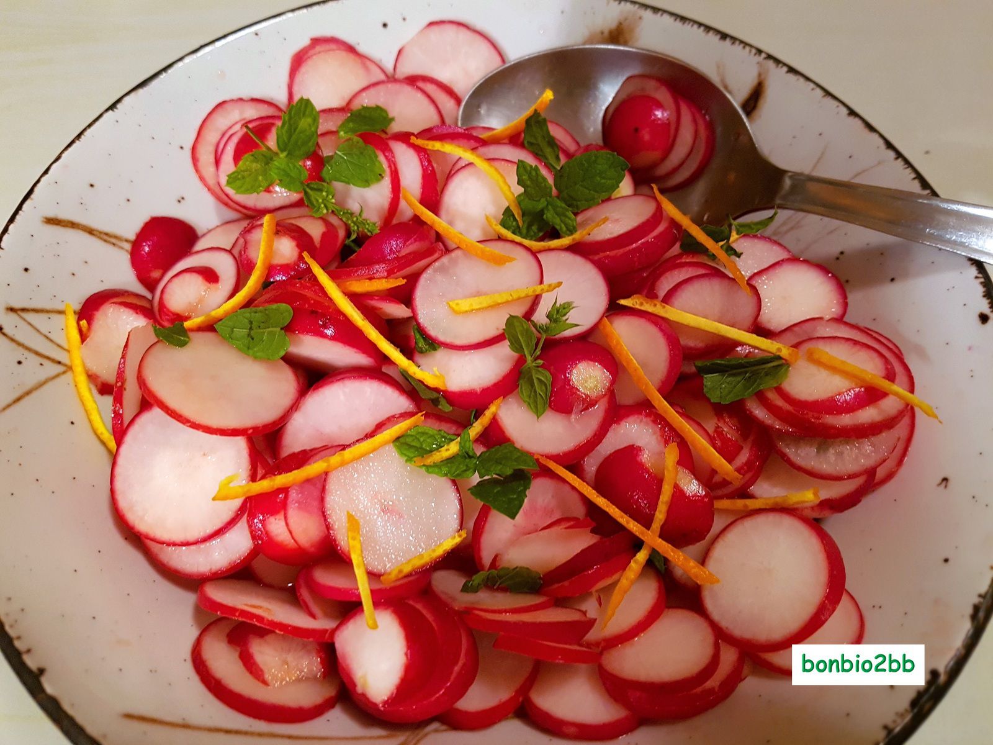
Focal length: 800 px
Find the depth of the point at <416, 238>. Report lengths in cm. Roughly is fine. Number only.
19
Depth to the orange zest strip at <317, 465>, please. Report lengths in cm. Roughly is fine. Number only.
16
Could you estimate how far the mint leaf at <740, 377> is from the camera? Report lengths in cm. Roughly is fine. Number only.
18
